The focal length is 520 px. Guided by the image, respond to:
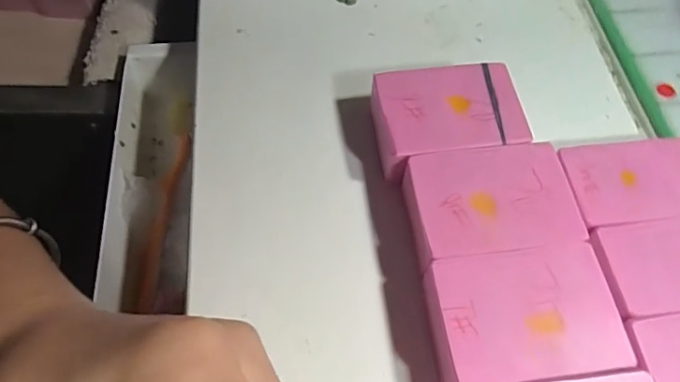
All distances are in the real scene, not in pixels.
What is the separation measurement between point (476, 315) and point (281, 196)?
11.9cm

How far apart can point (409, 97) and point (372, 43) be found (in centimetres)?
8.0

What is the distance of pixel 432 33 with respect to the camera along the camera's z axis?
0.330 m

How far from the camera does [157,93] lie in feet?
1.315

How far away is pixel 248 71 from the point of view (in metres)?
0.318

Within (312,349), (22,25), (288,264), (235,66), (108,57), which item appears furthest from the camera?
(22,25)

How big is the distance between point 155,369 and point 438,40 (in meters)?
0.266

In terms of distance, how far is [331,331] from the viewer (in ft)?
0.783

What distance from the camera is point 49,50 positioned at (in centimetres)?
47.1

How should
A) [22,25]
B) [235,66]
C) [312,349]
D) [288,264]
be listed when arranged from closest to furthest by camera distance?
[312,349], [288,264], [235,66], [22,25]

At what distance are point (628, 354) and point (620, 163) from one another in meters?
0.103

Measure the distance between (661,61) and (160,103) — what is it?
0.349 m

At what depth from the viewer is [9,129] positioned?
1.266 feet

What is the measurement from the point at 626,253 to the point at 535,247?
0.051 metres

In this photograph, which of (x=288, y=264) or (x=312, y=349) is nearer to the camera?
(x=312, y=349)

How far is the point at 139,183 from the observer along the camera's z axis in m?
0.342

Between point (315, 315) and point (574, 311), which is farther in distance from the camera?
point (315, 315)

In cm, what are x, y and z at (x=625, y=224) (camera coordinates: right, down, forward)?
(13.7, 1.6, 24.9)

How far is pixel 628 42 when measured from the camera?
12.65 inches

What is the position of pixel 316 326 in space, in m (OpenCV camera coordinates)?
(-0.011, 0.062, 0.241)

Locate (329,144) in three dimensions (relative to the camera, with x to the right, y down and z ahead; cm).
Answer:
(-0.6, -2.6, 28.8)

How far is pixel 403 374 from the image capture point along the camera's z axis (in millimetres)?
231
